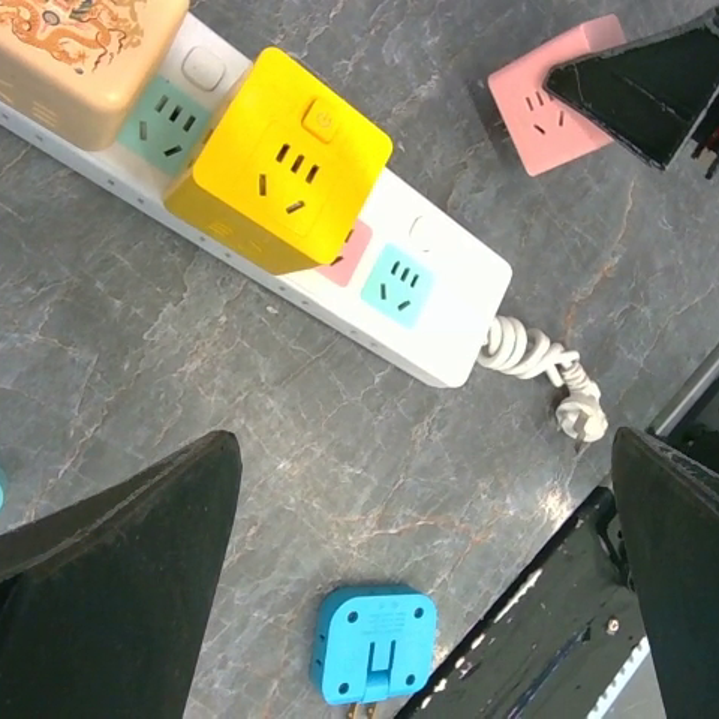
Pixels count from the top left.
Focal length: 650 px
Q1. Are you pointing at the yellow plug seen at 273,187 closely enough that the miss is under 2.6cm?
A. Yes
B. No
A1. B

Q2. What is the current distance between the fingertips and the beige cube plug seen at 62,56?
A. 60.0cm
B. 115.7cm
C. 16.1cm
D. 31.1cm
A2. C

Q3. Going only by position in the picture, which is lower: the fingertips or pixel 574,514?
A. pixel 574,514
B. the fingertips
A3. A

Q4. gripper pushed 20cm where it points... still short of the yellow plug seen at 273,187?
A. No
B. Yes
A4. A

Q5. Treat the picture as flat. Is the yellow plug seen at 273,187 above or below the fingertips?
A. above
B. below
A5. A

